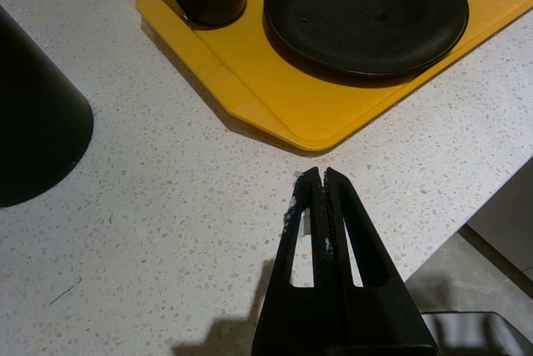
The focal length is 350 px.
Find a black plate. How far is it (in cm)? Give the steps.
Pixel: (368, 38)
Endpoints: (278, 38), (459, 38)
Size in the image = 459 − 278 = 181 px
Real size ≈ 17.1 cm
Depth = focal length × real size ÷ size in the image = 350 × 17.1 ÷ 181 = 33.1 cm
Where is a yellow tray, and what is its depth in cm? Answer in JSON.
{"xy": [309, 109], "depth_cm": 30.5}
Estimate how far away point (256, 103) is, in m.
0.281
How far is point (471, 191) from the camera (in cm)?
26.9
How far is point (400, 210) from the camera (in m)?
0.262
